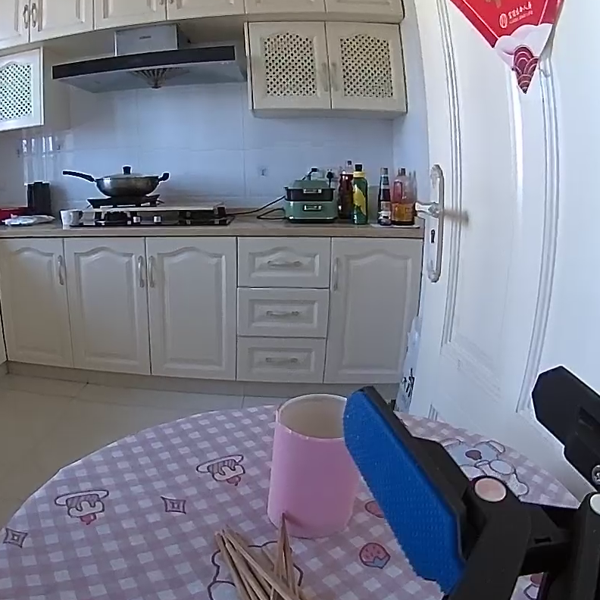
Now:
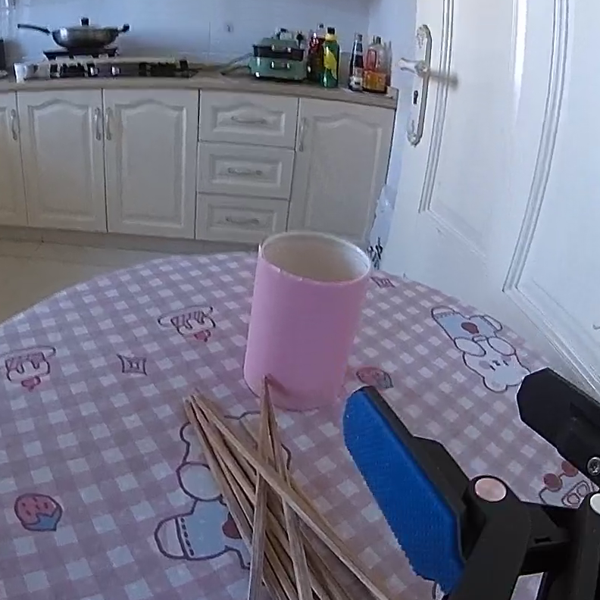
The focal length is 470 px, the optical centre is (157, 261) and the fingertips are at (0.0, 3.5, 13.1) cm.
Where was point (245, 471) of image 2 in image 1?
[263, 586]
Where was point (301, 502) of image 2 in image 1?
out of view
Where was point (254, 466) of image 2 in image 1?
[270, 582]
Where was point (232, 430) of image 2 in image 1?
[254, 556]
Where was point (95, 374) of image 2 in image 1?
[143, 513]
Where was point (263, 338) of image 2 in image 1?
[281, 483]
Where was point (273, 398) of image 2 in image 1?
[289, 530]
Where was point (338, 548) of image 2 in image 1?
out of view
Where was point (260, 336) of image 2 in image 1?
[279, 482]
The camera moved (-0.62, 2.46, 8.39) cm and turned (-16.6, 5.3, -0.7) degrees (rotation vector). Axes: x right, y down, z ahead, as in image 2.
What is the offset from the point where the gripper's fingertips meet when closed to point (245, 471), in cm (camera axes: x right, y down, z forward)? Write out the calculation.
Same point in image 1: (263, 586)
Lens distortion: too large to triangulate
Depth ≈ 26.2 cm
Right of the camera ≈ 5.4 cm
Down from the camera ≈ 12.8 cm
Offset = (right, down, depth) − fingertips = (5.4, 12.8, 26.2) − (0.0, 3.5, 13.1) = (5.4, 9.3, 13.1) cm
Between the fingers? no
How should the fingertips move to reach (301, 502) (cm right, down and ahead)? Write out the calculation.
Same point in image 1: out of view, so can't triangulate
Depth ≈ 22.6 cm
Right of the camera ≈ 8.0 cm
Down from the camera ≈ 13.3 cm
Offset = (right, down, depth) − fingertips = (8.0, 13.3, 22.6) − (0.0, 3.5, 13.1) = (8.0, 9.8, 9.5) cm
Between the fingers? no
